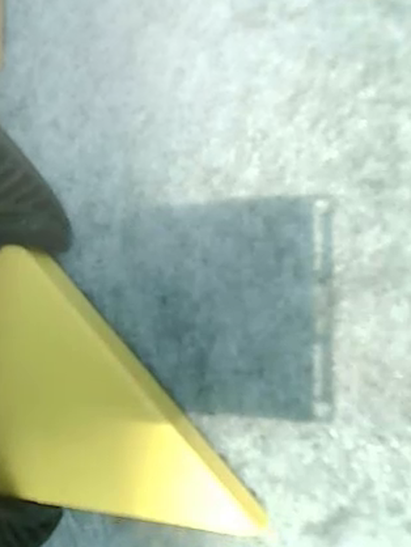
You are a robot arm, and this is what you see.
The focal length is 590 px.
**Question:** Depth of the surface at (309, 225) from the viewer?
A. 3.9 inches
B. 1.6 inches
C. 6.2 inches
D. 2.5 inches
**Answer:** A

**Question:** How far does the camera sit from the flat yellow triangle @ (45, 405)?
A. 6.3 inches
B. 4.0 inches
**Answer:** B

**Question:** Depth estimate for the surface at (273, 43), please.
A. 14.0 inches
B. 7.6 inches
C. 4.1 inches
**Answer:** C

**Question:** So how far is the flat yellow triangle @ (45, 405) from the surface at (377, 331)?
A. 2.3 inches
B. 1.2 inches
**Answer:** A

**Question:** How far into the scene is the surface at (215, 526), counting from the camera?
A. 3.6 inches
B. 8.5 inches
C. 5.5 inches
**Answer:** A

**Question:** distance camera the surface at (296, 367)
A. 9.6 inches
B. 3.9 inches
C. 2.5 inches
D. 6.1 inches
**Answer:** B

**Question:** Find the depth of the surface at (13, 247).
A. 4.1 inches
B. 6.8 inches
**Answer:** A

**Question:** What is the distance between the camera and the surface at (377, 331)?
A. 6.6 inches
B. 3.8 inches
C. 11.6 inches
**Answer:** B

